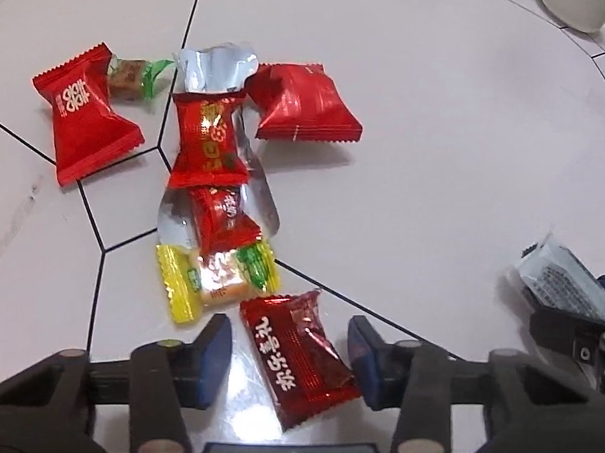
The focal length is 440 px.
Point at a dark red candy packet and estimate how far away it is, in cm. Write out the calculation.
Position in the image: (307, 378)
Opposite edges: (261, 367), (328, 339)
Span in the image = √((328 - 261)² + (367 - 339)²) = 73 px
Actual span ≈ 2.7 cm
Distance = focal length · actual span / span in the image = 440 · 2.7 / 73 = 16.3 cm
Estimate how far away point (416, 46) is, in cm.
29.7
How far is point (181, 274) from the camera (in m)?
0.175
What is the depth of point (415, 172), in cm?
23.3
